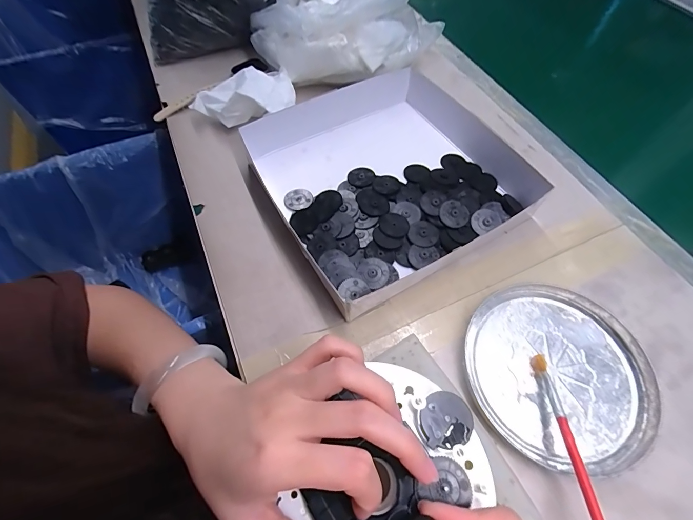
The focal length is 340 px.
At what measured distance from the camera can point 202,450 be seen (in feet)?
0.551

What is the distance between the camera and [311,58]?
365 millimetres

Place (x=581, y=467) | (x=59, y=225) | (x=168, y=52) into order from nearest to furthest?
(x=581, y=467)
(x=168, y=52)
(x=59, y=225)

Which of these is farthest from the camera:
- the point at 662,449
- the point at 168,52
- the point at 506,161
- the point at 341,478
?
the point at 168,52

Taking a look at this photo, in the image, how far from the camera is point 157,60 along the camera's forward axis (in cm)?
43.7

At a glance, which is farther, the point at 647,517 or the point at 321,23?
the point at 321,23

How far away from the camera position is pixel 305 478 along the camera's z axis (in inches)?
5.49

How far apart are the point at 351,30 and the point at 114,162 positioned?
50.4 cm

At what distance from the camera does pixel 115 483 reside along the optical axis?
29.1 cm

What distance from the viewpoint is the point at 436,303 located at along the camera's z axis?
27.2 cm

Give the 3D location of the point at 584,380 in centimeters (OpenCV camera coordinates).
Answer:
(17.2, 8.7, 24.4)

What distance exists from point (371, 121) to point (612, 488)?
0.373 m

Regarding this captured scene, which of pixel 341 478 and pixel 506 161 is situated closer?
pixel 341 478

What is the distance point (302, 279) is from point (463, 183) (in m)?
0.181

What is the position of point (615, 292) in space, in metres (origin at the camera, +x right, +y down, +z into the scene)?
(0.221, 0.026, 0.277)

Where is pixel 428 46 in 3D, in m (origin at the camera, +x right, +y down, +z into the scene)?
(0.103, -0.266, 0.421)

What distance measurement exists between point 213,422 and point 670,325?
1.099 ft

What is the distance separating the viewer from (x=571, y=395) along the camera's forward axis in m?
0.239

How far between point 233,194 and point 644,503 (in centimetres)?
38.0

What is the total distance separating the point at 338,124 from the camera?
0.375 metres

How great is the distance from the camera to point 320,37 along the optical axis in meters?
0.352

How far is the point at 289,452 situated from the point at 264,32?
0.421 meters

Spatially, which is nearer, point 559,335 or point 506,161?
point 559,335
